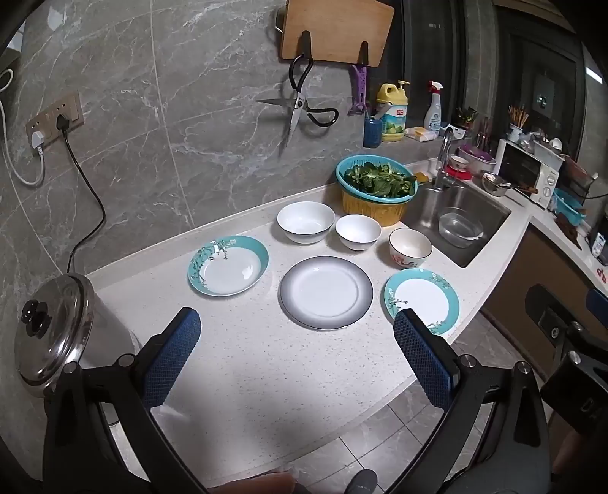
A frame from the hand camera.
Say how far the grey-rimmed plate at pixel (x=326, y=292) is from the patterned bowl at pixel (x=410, y=248).
A) 125 millimeters
B) 267 millimeters
B)
How far does the teal-rimmed deep plate at pixel (x=227, y=270) lie from the point of view of this shot?
A) 1213 millimeters
B) 604 millimeters
C) 4890 millimeters
D) 2436 millimeters
B)
What's the straight distance from the teal-rimmed deep plate at pixel (x=227, y=270) over to the teal-rimmed flat plate at pixel (x=422, y=300)?
A) 184 millimeters
B) 302 millimeters
C) 495 millimeters
D) 112 millimeters
C)
